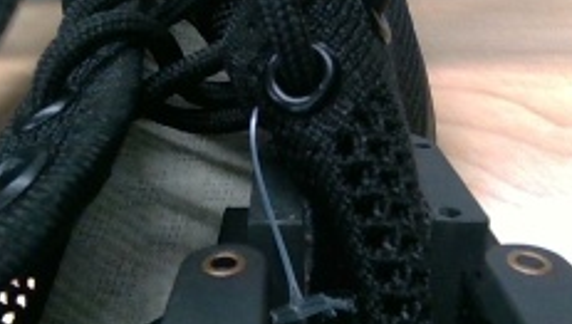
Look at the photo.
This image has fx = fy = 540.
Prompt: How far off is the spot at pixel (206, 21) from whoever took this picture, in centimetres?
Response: Somewhere near 8.9 cm.

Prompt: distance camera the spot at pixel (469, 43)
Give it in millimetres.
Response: Approximately 193 mm.

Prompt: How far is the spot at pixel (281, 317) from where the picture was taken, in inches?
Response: That's 2.9 in.

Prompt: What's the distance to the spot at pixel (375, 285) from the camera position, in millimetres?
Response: Roughly 72 mm.

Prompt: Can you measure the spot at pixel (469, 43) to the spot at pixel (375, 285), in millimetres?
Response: roughly 146 mm

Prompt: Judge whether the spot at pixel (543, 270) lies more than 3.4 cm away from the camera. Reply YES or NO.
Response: YES.

